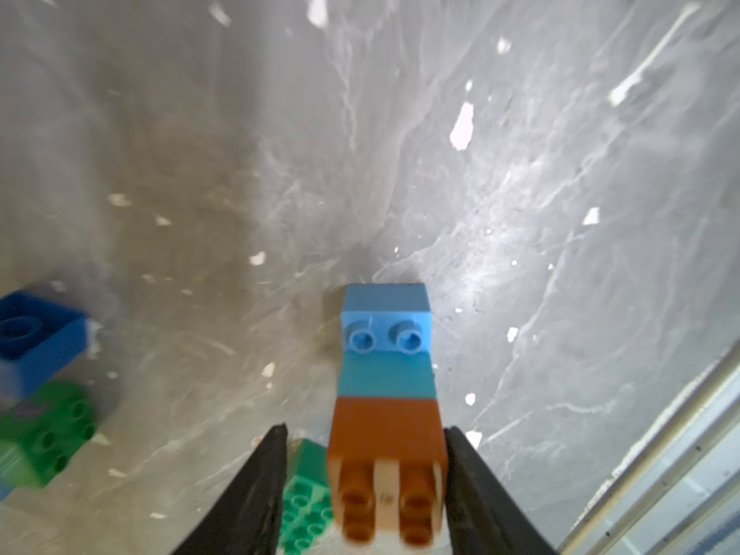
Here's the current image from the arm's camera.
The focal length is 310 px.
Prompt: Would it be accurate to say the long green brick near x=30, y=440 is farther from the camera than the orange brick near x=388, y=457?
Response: Yes

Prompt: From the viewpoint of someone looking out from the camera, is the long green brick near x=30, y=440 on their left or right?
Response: Left

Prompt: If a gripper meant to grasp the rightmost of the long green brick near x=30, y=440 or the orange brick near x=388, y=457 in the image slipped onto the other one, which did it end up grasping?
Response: The long green brick

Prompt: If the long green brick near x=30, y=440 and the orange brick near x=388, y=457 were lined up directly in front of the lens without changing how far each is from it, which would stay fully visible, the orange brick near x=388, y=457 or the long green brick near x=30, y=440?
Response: The orange brick

